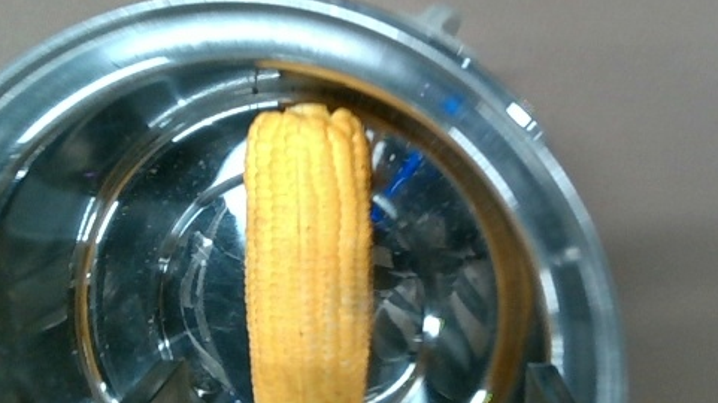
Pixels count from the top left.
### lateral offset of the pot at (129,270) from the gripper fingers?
Left: 0.113 m.

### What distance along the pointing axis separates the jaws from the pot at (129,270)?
0.101 m.

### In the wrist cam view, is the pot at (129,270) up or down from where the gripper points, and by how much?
Up: 0.001 m.

